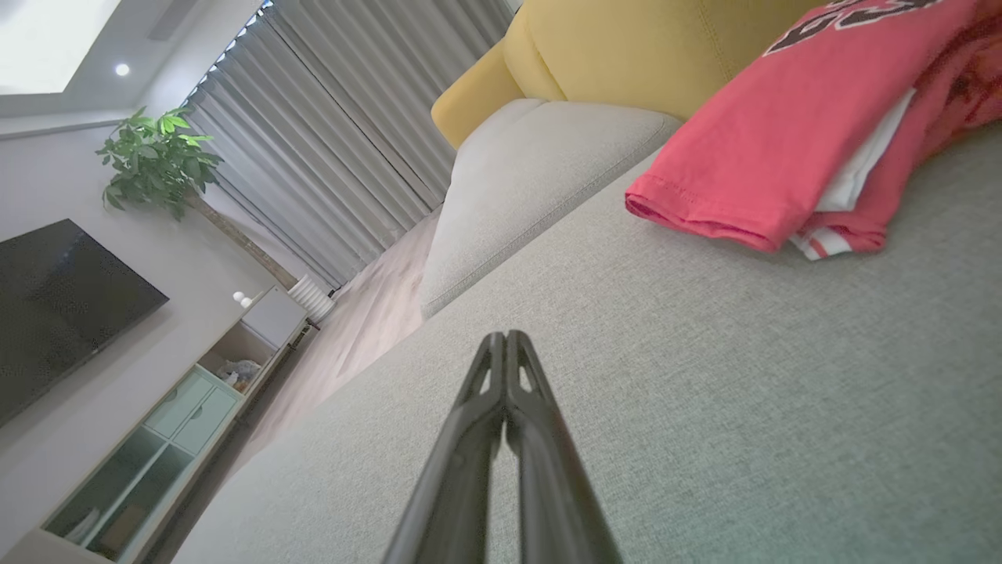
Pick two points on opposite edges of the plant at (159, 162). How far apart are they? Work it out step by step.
Actual span ≈ 71.1 cm
Edge pixels: (114, 206), (187, 135)
Span in the image = sqrt((187 - 114)^2 + (206 - 135)^2) = 102 px
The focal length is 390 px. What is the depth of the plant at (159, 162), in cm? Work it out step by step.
Depth = focal length * actual span / span in the image = 390 * 71.1 / 102 = 271.9 cm
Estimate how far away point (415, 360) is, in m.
0.394
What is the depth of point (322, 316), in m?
3.372
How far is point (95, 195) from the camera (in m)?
2.453
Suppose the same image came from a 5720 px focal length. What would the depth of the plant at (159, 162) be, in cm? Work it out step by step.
Depth = focal length * actual span / span in the image = 5720 * 71.1 / 102 = 3987.2 cm
